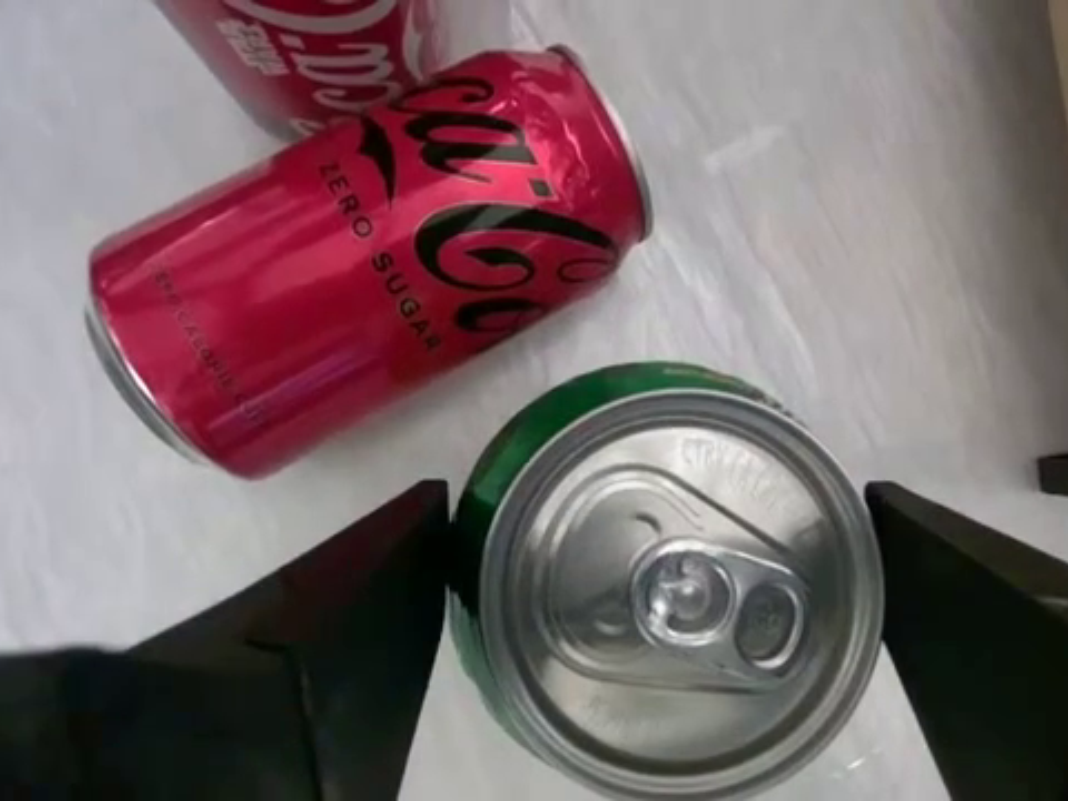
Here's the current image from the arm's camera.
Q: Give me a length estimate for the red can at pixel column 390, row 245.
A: About 11.8cm.
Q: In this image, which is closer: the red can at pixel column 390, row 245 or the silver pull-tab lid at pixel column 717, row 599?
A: The silver pull-tab lid.
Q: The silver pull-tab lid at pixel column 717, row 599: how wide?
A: About 1.5cm.
